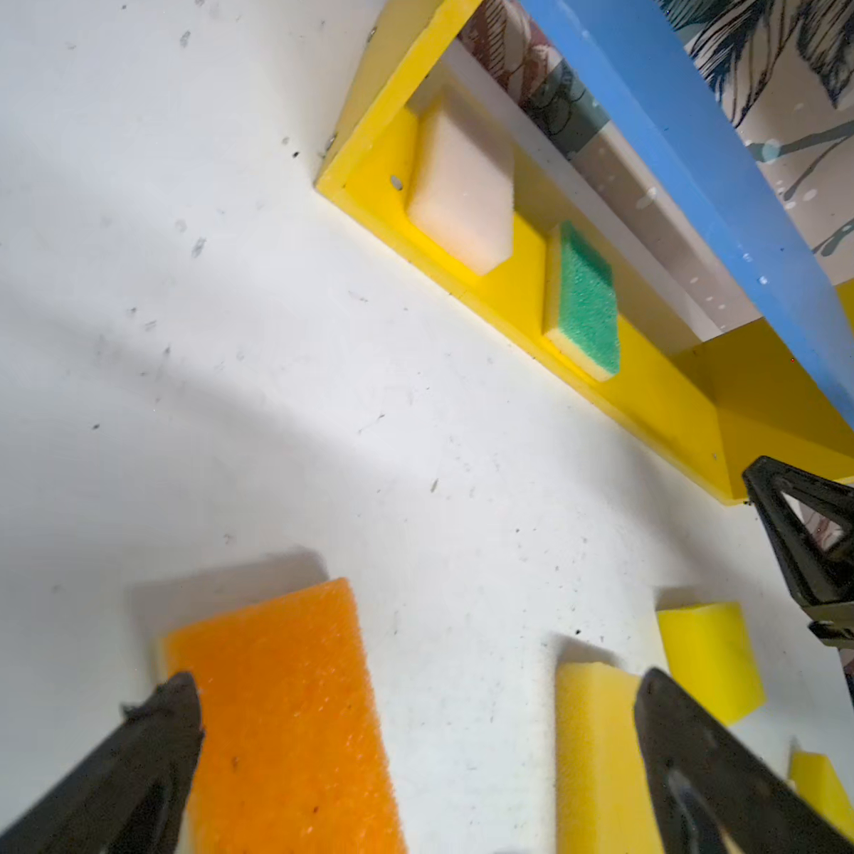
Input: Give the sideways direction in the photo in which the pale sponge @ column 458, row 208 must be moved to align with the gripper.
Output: left
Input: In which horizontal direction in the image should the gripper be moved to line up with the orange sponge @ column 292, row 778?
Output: left
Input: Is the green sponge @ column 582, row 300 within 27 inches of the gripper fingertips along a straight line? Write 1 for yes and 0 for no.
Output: 1
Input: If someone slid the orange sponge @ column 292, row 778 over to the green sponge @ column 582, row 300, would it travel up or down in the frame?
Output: up
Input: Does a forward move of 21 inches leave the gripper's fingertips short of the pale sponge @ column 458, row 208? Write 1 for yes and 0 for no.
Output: 0
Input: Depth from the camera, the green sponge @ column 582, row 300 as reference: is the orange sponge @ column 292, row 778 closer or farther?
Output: closer
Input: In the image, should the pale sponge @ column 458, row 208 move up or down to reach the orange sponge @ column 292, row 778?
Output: down
